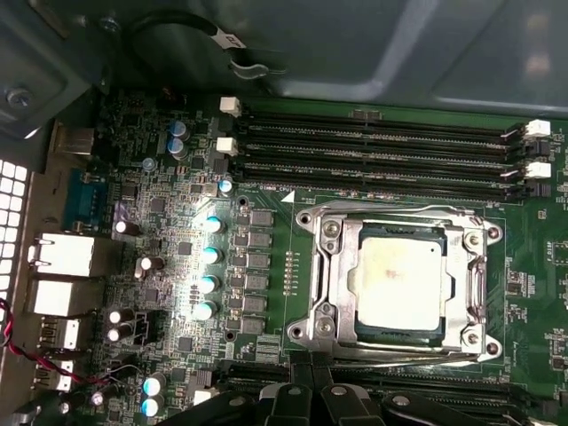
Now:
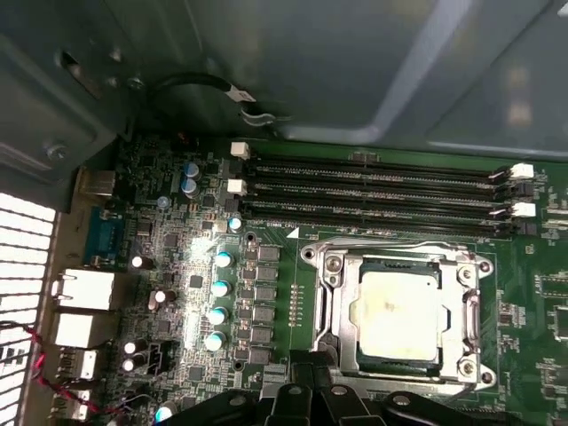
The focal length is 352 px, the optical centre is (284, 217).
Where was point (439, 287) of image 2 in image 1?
[444, 254]
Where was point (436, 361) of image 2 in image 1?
[438, 331]
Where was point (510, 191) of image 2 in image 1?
[524, 150]
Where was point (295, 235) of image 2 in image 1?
[291, 199]
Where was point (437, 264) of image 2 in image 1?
[443, 229]
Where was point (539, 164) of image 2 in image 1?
[556, 122]
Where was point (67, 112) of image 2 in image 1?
[26, 49]
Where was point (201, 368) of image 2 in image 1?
[190, 339]
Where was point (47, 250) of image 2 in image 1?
[19, 212]
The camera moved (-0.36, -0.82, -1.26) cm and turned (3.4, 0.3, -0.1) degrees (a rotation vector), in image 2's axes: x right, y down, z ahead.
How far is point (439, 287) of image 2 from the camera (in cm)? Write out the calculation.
Match in image 1: (444, 254)
Lens distortion: small
With the camera's turn undone = (444, 254) rotated by (-3.4, -0.3, 0.1) degrees = (443, 275)
Parallax in y = 275 - 287 = -12 px
Pixels from centre = 275 - 217 = 58 px
Depth = (focal length * move down - pixels from centre * move ahead) / parallax = (352 * (-0.82) - 58 * (-1.26)) / (-12) = (-288.64 - (-73.08)) / (-12) = -215.56 / (-12) = 18.0 cm
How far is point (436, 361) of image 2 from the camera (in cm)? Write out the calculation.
Match in image 1: (438, 331)
Lens distortion: small
With the camera's turn undone = (438, 331) rotated by (-3.4, -0.3, 0.1) degrees = (439, 355)
Parallax in y = 355 - 361 = -6 px, too small to triangulate
Depth: about 17.4 cm
